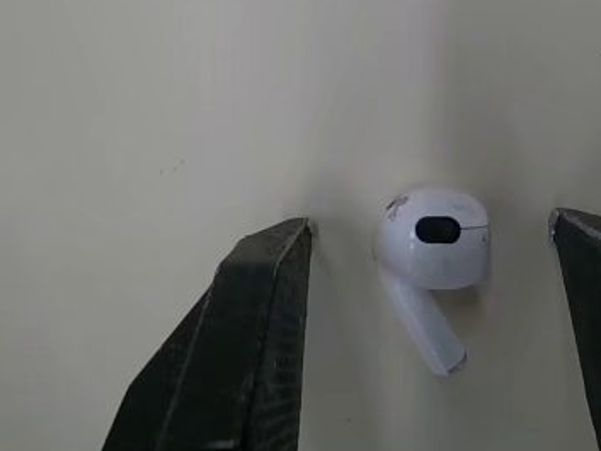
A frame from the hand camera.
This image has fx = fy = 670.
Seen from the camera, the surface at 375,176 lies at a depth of 101 mm.
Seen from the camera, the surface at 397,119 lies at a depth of 98 mm.
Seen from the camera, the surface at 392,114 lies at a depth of 98 mm.
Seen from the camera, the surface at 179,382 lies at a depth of 69 mm.
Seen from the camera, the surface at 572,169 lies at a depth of 96 mm.
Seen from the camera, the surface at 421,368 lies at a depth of 107 mm.
